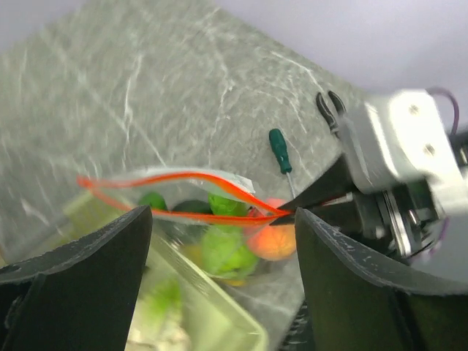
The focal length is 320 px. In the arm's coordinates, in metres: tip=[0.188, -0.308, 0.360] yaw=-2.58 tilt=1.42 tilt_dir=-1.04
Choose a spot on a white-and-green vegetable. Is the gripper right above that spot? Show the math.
White-and-green vegetable: pixel (158, 334)
Spot straight below the gripper: (187, 311)
Gap right in the image ≈ -0.033 m
Gap up in the image ≈ -0.034 m
Image right, in the arm's axes = (cos(yaw), sin(yaw)) = (cos(-2.58), sin(-2.58)) = (-0.846, -0.533)
Image up, in the arm's axes = (-sin(yaw), cos(yaw)) = (0.533, -0.846)
Move = gap right * image right + gap up * image up = -0.033 * (-0.846, -0.533) + (-0.034) * (0.533, -0.846) = (0.010, 0.046) m
New position = tip + move = (0.188, -0.308) + (0.010, 0.046) = (0.198, -0.262) m
Length of the move = sqrt(0.010^2 + 0.046^2) = 0.047 m
Lined up (within 0.02 m)? 0.047 >= 0.02, so no
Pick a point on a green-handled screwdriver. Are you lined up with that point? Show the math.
Green-handled screwdriver: pixel (276, 139)
Spot straight below the gripper: (187, 311)
Gap right in the image ≈ 0.135 m
Gap up in the image ≈ 0.293 m
Image right, in the arm's axes = (cos(yaw), sin(yaw)) = (cos(-2.58), sin(-2.58)) = (-0.846, -0.533)
Image up, in the arm's axes = (-sin(yaw), cos(yaw)) = (0.533, -0.846)
Move = gap right * image right + gap up * image up = 0.135 * (-0.846, -0.533) + 0.293 * (0.533, -0.846) = (0.042, -0.320) m
New position = tip + move = (0.188, -0.308) + (0.042, -0.320) = (0.230, -0.628) m
Length of the move = sqrt(0.042^2 + (-0.320)^2) = 0.323 m
Lined up (within 0.02 m)? 0.323 >= 0.02, so no
